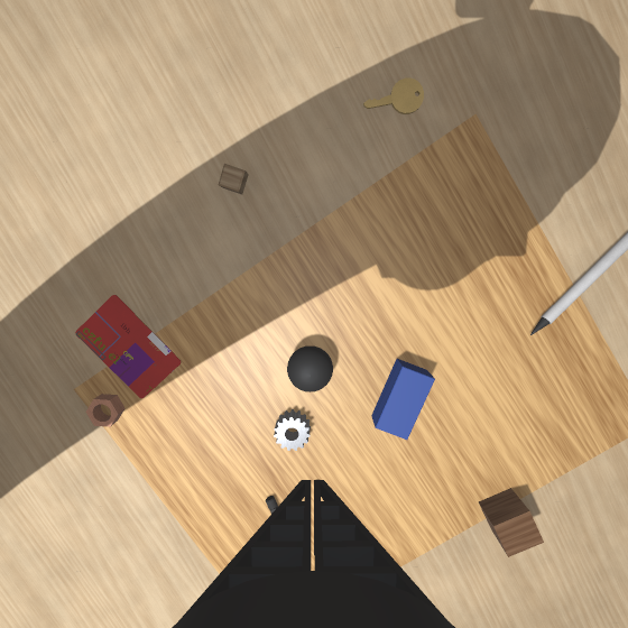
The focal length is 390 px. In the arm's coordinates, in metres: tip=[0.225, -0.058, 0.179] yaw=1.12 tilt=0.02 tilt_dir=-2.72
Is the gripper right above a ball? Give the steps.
Ball: at (310, 368)
Spot straight below the gripper: (316, 362)
Gap right in the image ≈ -0.006 m
Gap up in the image ≈ -0.004 m
Image right, in the arm's axes = (cos(yaw), sin(yaw)) = (cos(1.12), sin(1.12)) = (0.436, 0.900)
Image up, in the arm's axes = (-sin(yaw), cos(yaw)) = (-0.900, 0.436)
Move = gap right · image right + gap up · image up = -0.006 · (0.436, 0.900) + (-0.004) · (-0.900, 0.436) = (0.001, -0.007) m
New position = tip + move = (0.225, -0.058) + (0.001, -0.007) = (0.226, -0.065) m
Length of the move = √(0.001² + (-0.007)²) = 0.007 m
Lined up (within 0.02 m)? 0.007 < 0.02, so yes
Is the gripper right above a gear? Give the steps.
Gear: at (292, 436)
Spot straight below the gripper: (316, 362)
Gap right in the image ≈ -0.023 m
Gap up in the image ≈ -0.078 m
Image right, in the arm's axes = (cos(yaw), sin(yaw)) = (cos(1.12), sin(1.12)) = (0.436, 0.900)
Image up, in the arm's axes = (-sin(yaw), cos(yaw)) = (-0.900, 0.436)
Move = gap right · image right + gap up · image up = -0.023 · (0.436, 0.900) + (-0.078) · (-0.900, 0.436) = (0.060, -0.055) m
New position = tip + move = (0.225, -0.058) + (0.060, -0.055) = (0.285, -0.113) m
Length of the move = √(0.060² + (-0.055)²) = 0.081 m
Lined up (within 0.02 m)? 0.081 ≥ 0.02, so no
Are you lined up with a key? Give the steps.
Key: at (400, 97)
Spot straight below the gripper: (316, 362)
Gap right in the image ≈ 0.068 m
Gap up in the image ≈ 0.214 m
Image right, in the arm's axes = (cos(yaw), sin(yaw)) = (cos(1.12), sin(1.12)) = (0.436, 0.900)
Image up, in the arm's axes = (-sin(yaw), cos(yaw)) = (-0.900, 0.436)
Move = gap right · image right + gap up · image up = 0.068 · (0.436, 0.900) + 0.214 · (-0.900, 0.436) = (-0.163, 0.155) m
New position = tip + move = (0.225, -0.058) + (-0.163, 0.155) = (0.062, 0.097) m
Length of the move = √((-0.163)² + 0.155²) = 0.225 m
Lined up (within 0.02 m)? 0.225 ≥ 0.02, so no
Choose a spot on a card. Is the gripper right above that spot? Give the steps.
Card: at (128, 347)
Spot straight below the gripper: (316, 362)
Gap right in the image ≈ -0.173 m
Gap up in the image ≈ 0.004 m
Image right, in the arm's axes = (cos(yaw), sin(yaw)) = (cos(1.12), sin(1.12)) = (0.436, 0.900)
Image up, in the arm's axes = (-sin(yaw), cos(yaw)) = (-0.900, 0.436)
Move = gap right · image right + gap up · image up = -0.173 · (0.436, 0.900) + 0.004 · (-0.900, 0.436) = (-0.079, -0.154) m
New position = tip + move = (0.225, -0.058) + (-0.079, -0.154) = (0.146, -0.212) m
Length of the move = √((-0.079)² + (-0.154)²) = 0.173 m
Lined up (within 0.02 m)? 0.173 ≥ 0.02, so no
